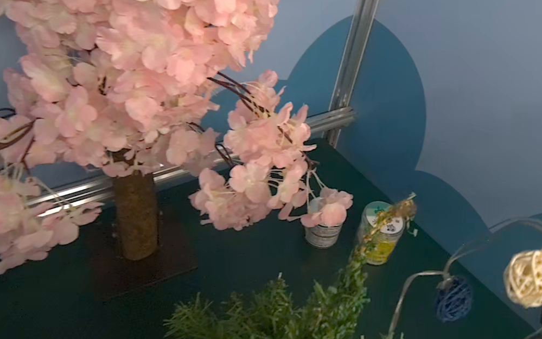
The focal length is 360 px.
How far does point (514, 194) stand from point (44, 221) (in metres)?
0.706

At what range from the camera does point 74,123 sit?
14.07 inches

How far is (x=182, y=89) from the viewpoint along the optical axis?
0.349 meters

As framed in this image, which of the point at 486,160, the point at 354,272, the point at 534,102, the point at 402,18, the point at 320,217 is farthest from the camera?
the point at 402,18

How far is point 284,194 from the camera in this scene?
1.197 ft

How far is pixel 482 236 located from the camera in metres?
0.716

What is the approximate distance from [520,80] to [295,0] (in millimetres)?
436

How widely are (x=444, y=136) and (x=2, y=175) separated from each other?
0.687 meters

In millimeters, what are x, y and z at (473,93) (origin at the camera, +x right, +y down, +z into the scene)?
(391, -136, 631)

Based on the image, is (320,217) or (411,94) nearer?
(320,217)

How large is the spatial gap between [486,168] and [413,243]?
210 millimetres

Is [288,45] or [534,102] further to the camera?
[288,45]

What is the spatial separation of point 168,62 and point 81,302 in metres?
0.415

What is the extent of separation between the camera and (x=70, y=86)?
14.31 inches

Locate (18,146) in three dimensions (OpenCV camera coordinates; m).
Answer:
(-0.195, -0.020, 0.341)

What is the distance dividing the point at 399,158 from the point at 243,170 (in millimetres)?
565

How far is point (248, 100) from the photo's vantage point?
382 millimetres

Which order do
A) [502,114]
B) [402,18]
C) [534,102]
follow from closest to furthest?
[534,102] → [502,114] → [402,18]

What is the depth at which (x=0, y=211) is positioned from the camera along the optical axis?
1.011ft

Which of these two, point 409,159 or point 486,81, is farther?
point 409,159

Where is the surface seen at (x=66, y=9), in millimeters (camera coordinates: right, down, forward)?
(-174, -134, 358)

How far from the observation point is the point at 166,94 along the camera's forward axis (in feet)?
1.168

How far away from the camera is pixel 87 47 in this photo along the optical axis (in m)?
0.359
